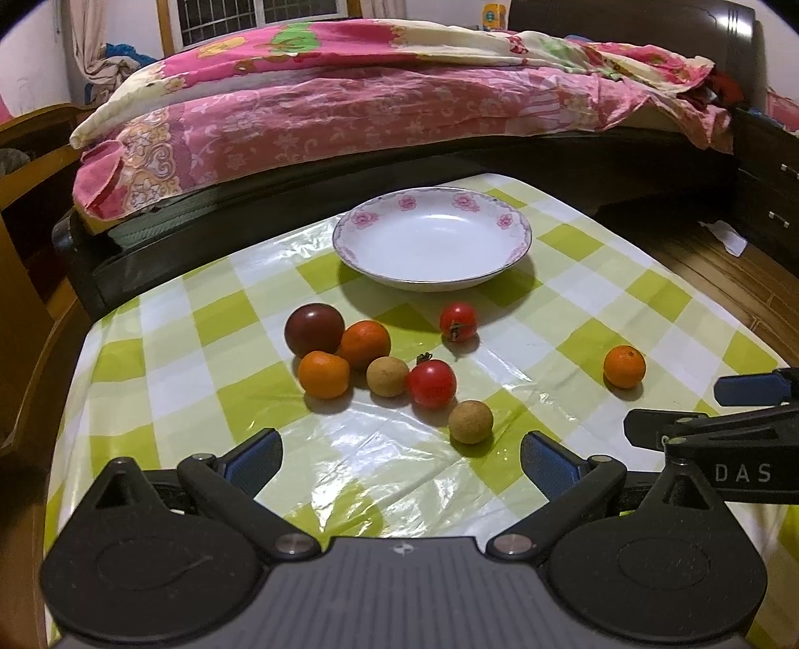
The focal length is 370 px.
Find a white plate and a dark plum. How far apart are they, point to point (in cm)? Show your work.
White plate: pixel (434, 245), depth ≈ 34.8 cm
Dark plum: pixel (314, 330), depth ≈ 23.7 cm
Offset across the image ≈ 12.4 cm
Depth offset = 34.8 − 23.7 = 11.1 cm
Distance = √(offset across the image² + depth offset²) = √(12.4² + 11.1²) = 16.6 cm
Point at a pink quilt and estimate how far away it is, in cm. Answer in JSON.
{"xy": [349, 115], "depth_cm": 35.7}
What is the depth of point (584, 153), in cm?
53.3
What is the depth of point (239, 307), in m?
0.308
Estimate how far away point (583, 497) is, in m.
0.072
